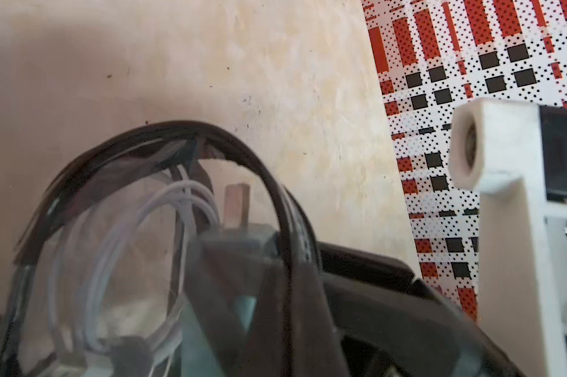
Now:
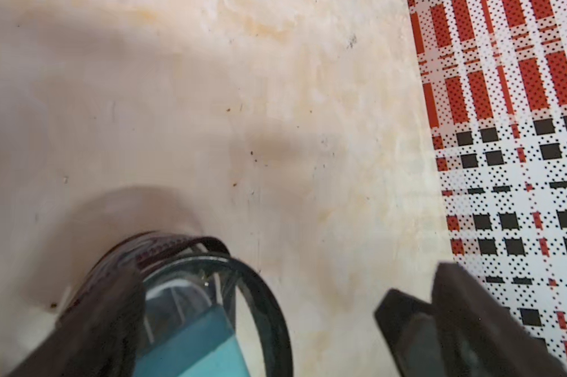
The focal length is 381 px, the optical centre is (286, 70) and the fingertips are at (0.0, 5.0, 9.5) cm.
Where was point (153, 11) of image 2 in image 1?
out of view
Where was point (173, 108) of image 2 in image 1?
[23, 81]
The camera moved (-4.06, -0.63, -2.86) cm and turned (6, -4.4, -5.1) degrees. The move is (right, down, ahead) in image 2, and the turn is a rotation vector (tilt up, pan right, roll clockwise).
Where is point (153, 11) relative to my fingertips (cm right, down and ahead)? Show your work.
Same point in image 1: out of view, so can't triangulate
Estimated depth ≈ 19.9 cm
Right of the camera ≈ -7.0 cm
Down from the camera ≈ -2.9 cm
Offset = (right, down, depth) − fingertips = (-7.0, -2.9, 19.9) − (0.0, 5.0, 9.5) = (-7.0, -7.9, 10.4) cm
Is that point where the fingertips would close? no
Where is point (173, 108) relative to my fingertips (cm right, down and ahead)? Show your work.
Same point in image 1: (23, 81)
Lens distortion: small
Corrected for the turn = (23, 81) rotated by (-6, 4.4, 5.1) degrees = (61, 98)
Parallax in x = 61 − 173 = -112 px
Pixels from centre = 61 − 286 = -225 px
Depth = (focal length × move right − pixels from centre × move ahead) / parallax = (381 × (-4.06) − (-225) × (-2.86)) / (-112) = (-1546.86 − 643.5) / (-112) = -2190.36 / (-112) = 19.6 cm
Right of the camera ≈ -5.8 cm
Down from the camera ≈ 1.8 cm
Offset = (right, down, depth) − fingertips = (-5.8, 1.8, 19.6) − (0.0, 5.0, 9.5) = (-5.8, -3.2, 10.1) cm
Is that point where the fingertips would close? no
